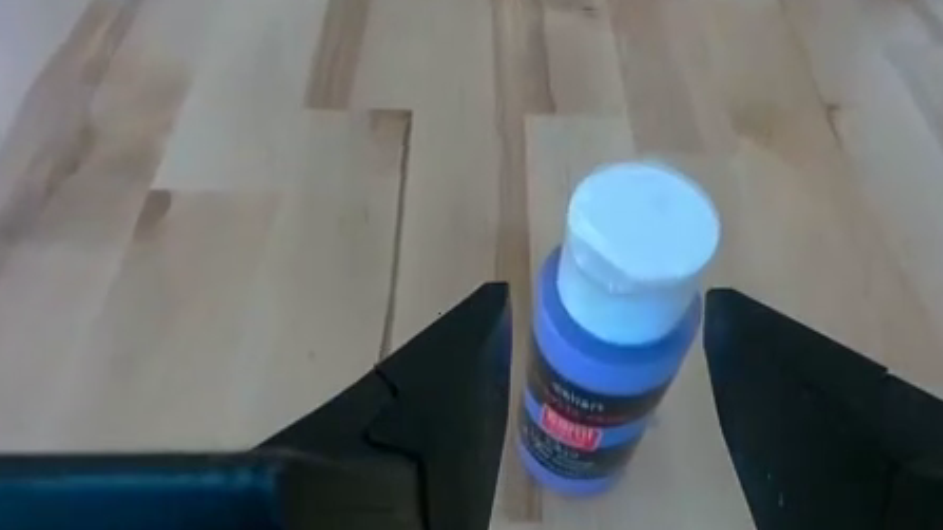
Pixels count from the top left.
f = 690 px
Query: Would a gripper entering from the right border of the photo reach the white cap at pixel [642, 222] sooner than one entering from the left border?
Result: yes
Query: If this image were split down the middle into two tiles, which tile would lack the white cap at pixel [642, 222], right or left?
Result: left
